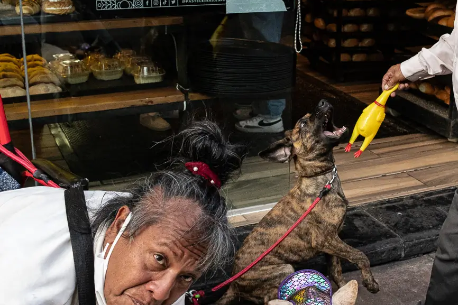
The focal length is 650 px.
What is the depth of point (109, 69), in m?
4.406
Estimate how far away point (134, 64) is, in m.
4.484
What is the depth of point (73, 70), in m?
4.301
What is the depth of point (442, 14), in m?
6.625
